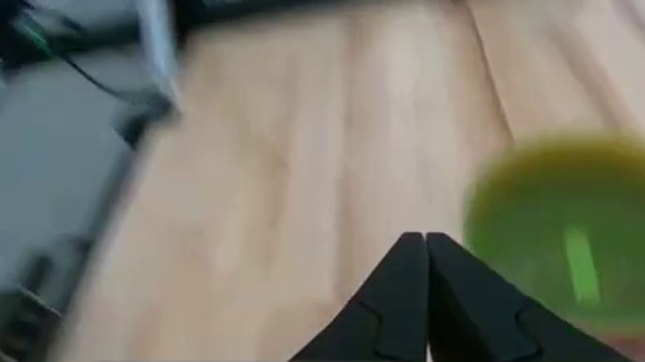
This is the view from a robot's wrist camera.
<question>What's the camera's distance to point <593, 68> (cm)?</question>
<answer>Around 42.4 centimetres.</answer>
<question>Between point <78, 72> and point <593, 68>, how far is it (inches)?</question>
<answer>Around 24.5 inches.</answer>
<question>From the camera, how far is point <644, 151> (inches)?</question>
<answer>Around 9.8 inches.</answer>
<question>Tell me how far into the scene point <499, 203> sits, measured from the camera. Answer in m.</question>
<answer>Around 0.268 metres.</answer>
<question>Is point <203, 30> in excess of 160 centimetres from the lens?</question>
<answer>No.</answer>
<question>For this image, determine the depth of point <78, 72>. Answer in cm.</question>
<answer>Around 71.8 centimetres.</answer>
